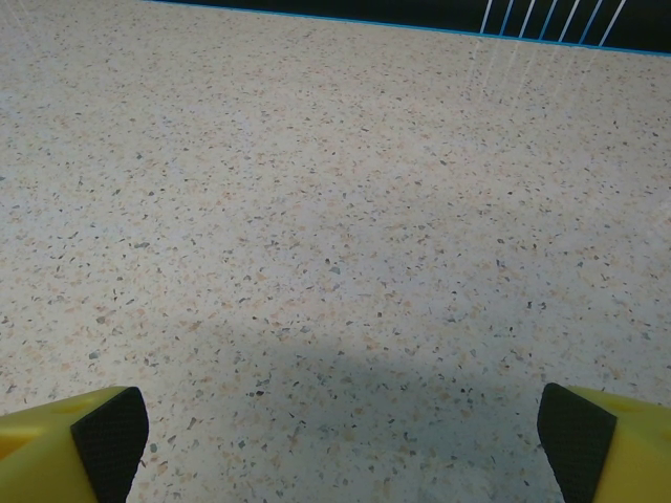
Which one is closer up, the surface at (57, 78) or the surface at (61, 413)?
The surface at (61, 413), I think.
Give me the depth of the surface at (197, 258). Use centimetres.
20.7 cm from the camera.
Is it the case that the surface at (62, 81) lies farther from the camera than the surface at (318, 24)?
Nope.
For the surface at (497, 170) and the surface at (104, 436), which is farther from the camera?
That's the surface at (497, 170).
